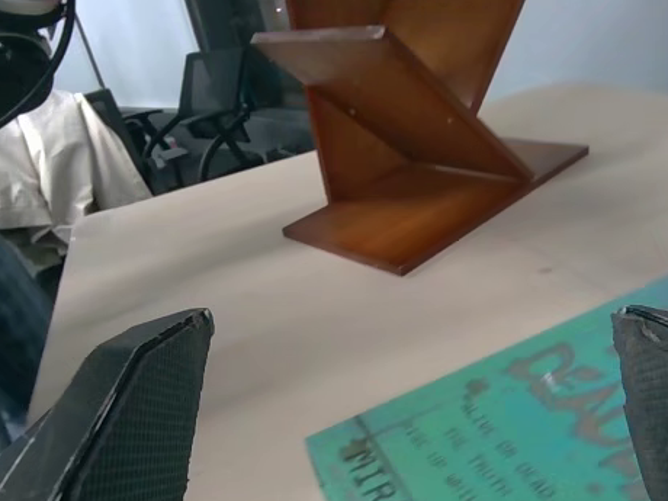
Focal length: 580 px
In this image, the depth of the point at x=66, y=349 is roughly 47.0 cm.
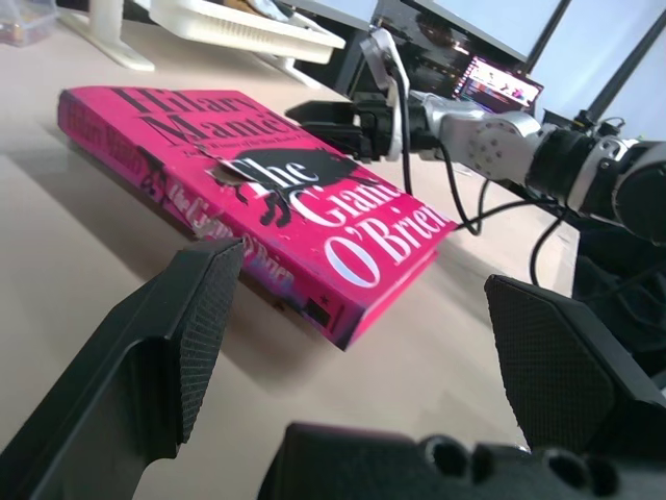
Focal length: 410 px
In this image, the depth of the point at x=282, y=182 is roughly 24.9 cm.
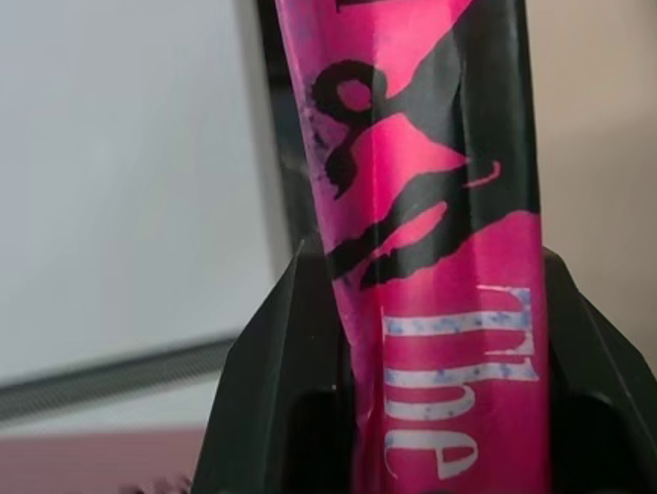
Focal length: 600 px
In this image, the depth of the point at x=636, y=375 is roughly 6.3 cm.
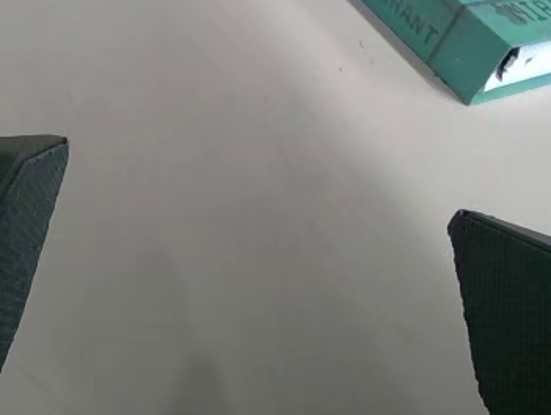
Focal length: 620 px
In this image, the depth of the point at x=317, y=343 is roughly 15.6 cm.
